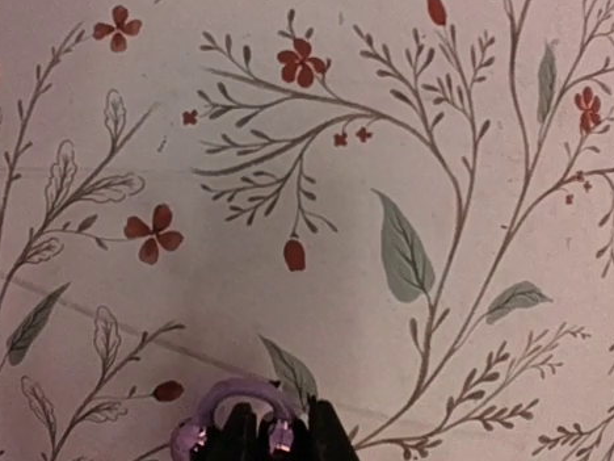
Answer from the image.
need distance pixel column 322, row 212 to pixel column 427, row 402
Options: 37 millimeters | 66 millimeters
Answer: 66 millimeters
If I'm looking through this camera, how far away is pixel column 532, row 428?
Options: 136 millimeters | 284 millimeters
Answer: 136 millimeters
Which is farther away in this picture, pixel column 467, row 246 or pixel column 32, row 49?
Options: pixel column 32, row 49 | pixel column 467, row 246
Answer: pixel column 467, row 246
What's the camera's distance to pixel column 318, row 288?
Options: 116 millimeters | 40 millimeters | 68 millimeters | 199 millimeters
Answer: 116 millimeters
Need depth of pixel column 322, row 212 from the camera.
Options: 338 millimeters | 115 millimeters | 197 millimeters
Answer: 115 millimeters
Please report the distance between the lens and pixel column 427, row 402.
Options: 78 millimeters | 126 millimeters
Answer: 126 millimeters
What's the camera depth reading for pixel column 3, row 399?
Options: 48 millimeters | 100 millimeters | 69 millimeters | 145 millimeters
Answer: 100 millimeters
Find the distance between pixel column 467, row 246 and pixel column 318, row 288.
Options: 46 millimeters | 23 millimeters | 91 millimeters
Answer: 46 millimeters
